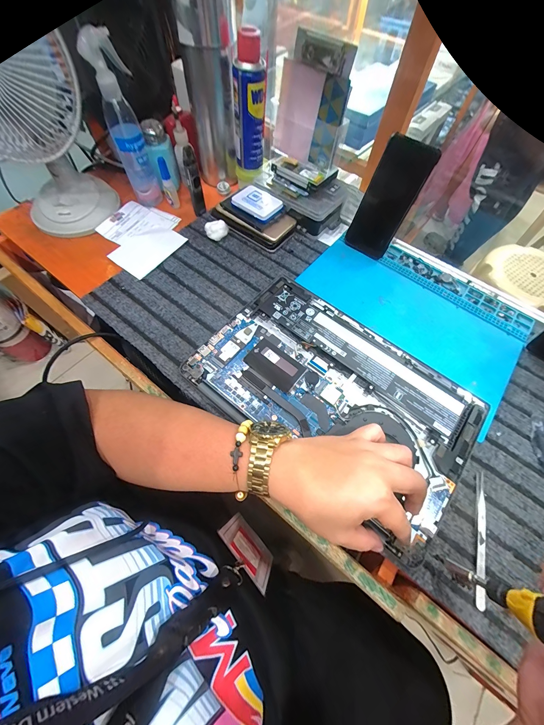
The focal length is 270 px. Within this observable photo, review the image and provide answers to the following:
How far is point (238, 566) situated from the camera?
33.5cm

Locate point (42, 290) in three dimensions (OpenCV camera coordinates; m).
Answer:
(-0.370, -0.116, 0.432)

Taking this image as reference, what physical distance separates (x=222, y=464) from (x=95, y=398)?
170 mm

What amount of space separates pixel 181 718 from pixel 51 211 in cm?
68.1

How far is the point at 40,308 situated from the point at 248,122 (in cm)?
109.4

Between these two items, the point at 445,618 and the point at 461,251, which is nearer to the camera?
the point at 445,618

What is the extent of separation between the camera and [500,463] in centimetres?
33.9

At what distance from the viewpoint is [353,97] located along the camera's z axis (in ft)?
2.12

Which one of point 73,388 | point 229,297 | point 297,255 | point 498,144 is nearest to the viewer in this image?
point 73,388

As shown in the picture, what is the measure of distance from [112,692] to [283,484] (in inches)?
6.72

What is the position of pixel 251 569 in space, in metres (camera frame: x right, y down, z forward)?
(-0.028, 0.275, 0.355)

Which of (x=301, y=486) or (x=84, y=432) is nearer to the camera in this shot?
(x=301, y=486)

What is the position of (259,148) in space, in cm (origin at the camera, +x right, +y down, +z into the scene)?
(-2.3, -40.1, 50.1)

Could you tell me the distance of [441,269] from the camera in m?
0.49

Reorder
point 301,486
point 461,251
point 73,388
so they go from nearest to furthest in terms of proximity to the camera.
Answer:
point 301,486
point 73,388
point 461,251

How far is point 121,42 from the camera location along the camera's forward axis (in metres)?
0.39

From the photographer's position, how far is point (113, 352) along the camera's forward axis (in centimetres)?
39.4

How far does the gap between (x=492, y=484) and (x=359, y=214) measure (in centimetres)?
44.1

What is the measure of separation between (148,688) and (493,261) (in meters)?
1.34

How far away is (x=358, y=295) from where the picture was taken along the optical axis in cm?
44.7

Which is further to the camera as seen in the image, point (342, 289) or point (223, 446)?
point (342, 289)

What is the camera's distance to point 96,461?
29.1cm

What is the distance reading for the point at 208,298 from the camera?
1.443 feet
